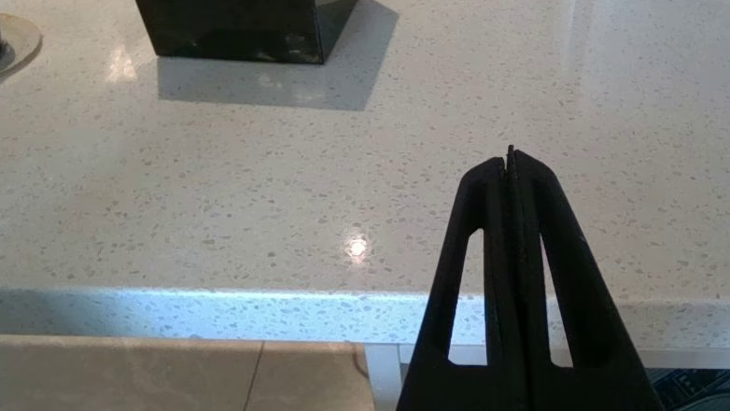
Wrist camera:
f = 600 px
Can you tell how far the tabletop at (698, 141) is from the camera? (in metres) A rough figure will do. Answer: approx. 0.37 m
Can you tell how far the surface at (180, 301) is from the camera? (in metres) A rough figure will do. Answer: approx. 0.32 m
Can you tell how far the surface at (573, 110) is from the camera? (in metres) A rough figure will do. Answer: approx. 0.40 m
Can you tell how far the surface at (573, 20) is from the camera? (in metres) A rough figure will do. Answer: approx. 0.49 m
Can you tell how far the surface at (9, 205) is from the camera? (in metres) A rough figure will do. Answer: approx. 0.38 m
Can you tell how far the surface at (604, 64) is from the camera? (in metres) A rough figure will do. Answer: approx. 0.44 m
